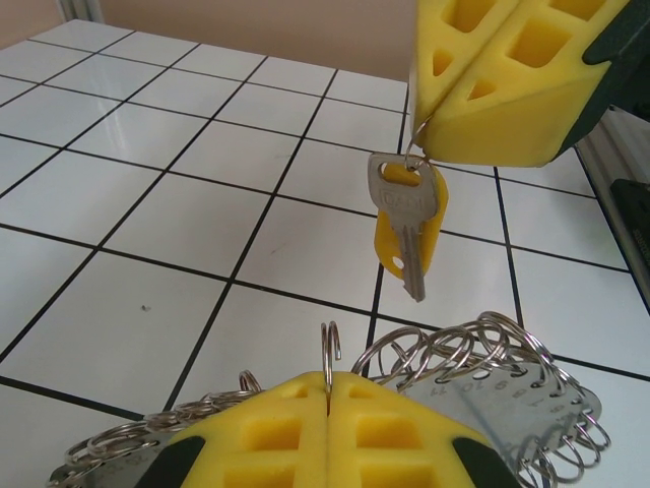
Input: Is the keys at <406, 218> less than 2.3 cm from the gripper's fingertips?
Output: no
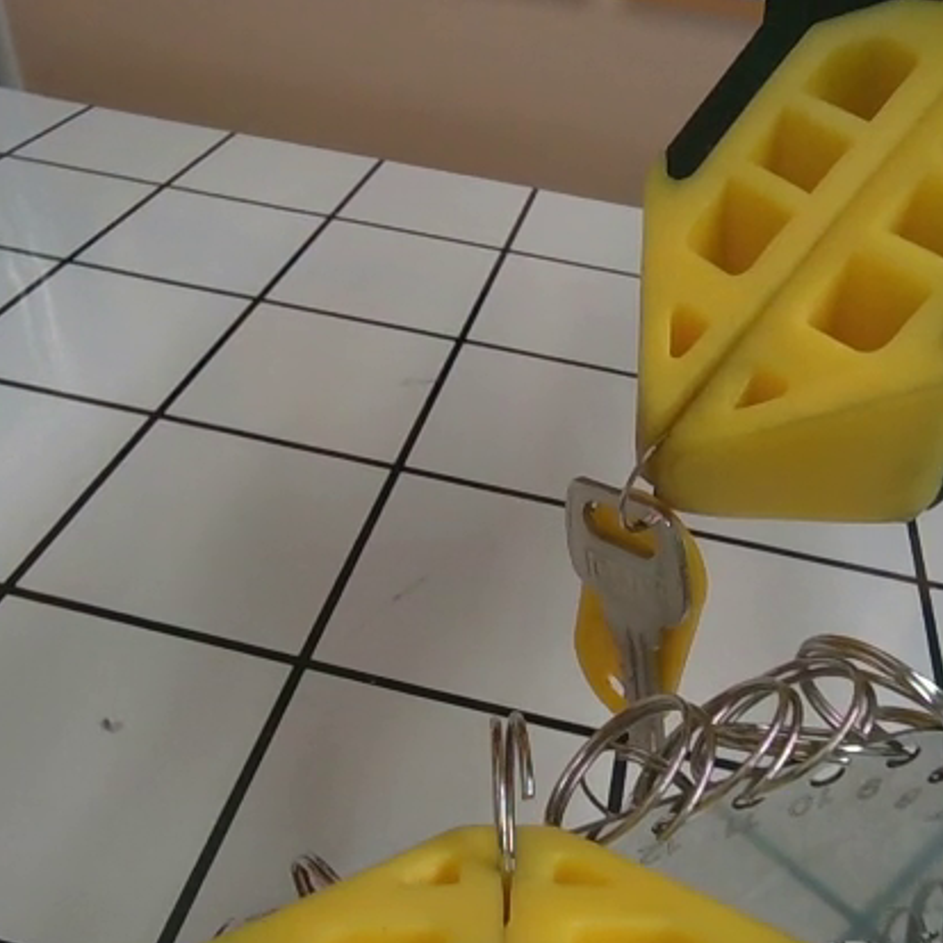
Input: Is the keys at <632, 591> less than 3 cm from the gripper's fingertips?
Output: no
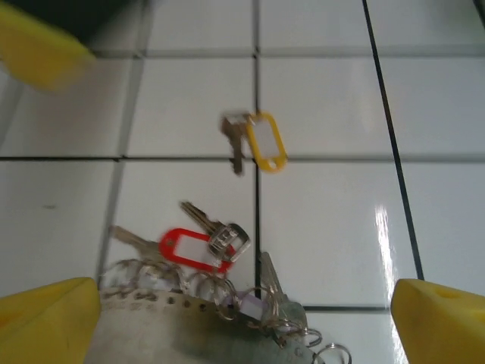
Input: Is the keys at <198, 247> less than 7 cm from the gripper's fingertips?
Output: no
